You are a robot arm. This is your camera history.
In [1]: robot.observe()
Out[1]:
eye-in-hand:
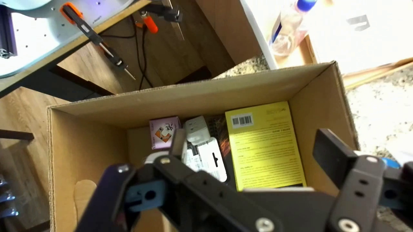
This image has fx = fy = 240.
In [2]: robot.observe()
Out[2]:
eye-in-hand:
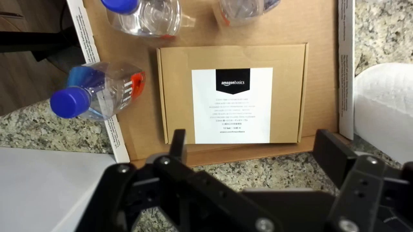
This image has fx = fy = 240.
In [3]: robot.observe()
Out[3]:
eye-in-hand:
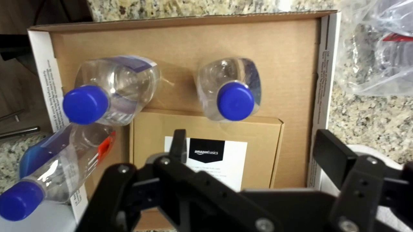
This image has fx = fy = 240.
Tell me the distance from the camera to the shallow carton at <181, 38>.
roughly 35 centimetres

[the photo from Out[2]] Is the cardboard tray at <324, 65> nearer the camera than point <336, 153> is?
no

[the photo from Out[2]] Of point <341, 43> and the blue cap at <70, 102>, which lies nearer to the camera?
the blue cap at <70, 102>

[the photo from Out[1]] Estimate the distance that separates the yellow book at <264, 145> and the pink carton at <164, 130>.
roughly 21 centimetres

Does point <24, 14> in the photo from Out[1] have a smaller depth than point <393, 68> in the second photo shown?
no

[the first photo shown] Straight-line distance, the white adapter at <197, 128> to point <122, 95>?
roughly 22 centimetres

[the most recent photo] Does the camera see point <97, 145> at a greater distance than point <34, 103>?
no

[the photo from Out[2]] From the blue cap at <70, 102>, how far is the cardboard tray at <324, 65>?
roughly 37 centimetres

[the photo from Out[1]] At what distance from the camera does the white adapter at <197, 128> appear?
roughly 50 centimetres

